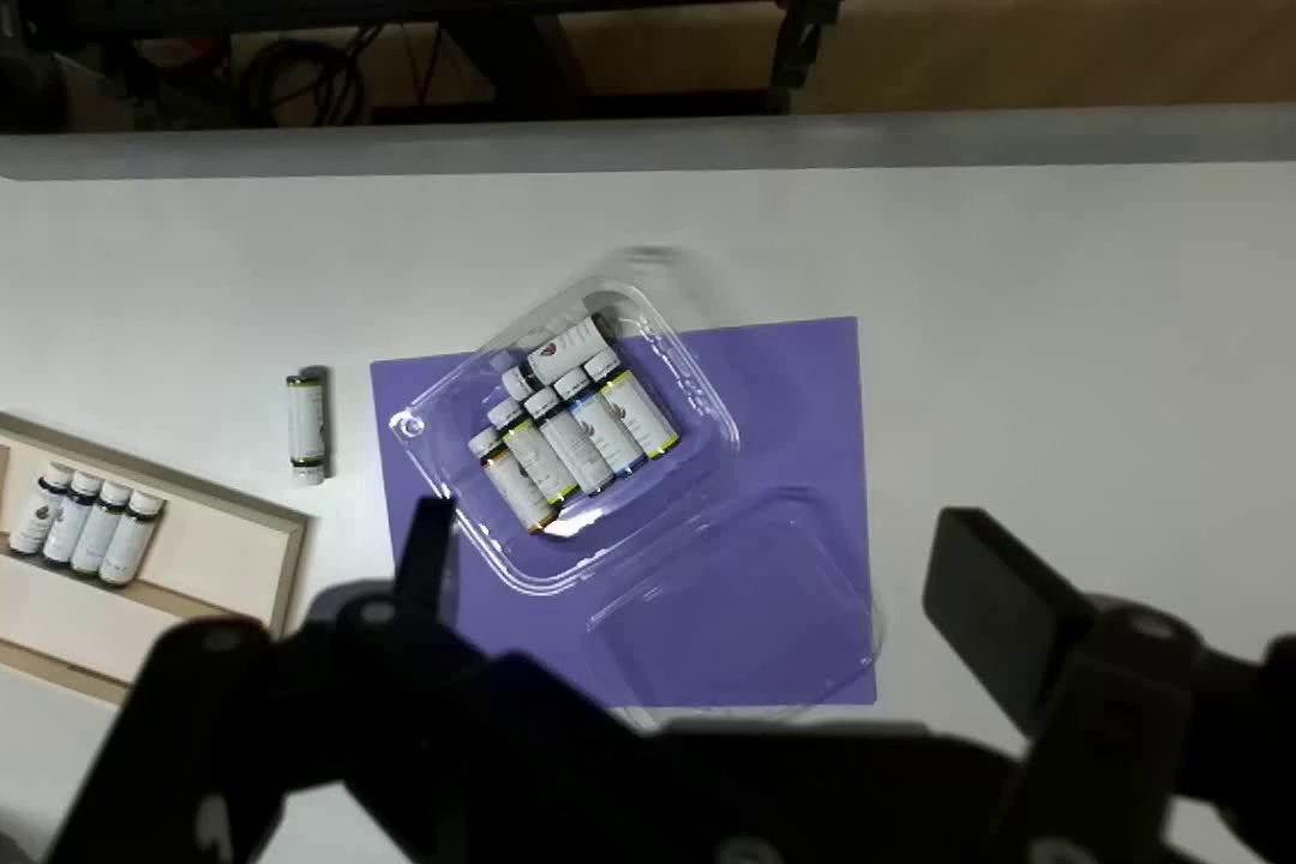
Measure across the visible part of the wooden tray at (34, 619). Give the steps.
Actual size ≈ 19.1 cm
Edge pixels: (63, 686), (138, 459)
Apparent size = √((138 - 63)² + (686 - 459)²) = 239 px
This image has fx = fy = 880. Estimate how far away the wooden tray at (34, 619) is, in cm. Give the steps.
Depth = focal length × actual size / apparent size = 880 × 19.1 / 239 = 70.3 cm
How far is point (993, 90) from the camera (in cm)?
134.1
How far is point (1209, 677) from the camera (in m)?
0.113
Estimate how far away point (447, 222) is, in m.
0.602
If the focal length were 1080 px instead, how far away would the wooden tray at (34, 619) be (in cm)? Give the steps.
Depth = focal length × actual size / apparent size = 1080 × 19.1 / 239 = 86.3 cm
